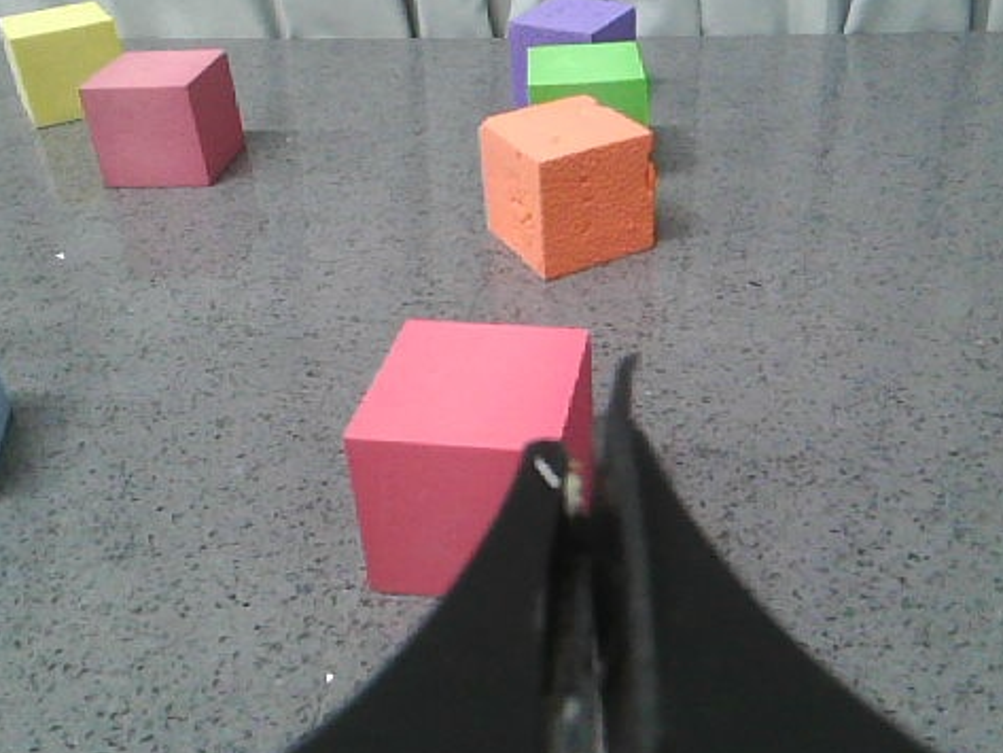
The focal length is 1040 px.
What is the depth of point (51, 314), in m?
0.475
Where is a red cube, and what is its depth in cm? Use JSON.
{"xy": [162, 111], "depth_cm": 56.6}
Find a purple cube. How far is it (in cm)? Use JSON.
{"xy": [562, 20], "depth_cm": 63.5}
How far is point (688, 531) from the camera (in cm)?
9.0
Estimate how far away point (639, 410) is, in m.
0.392
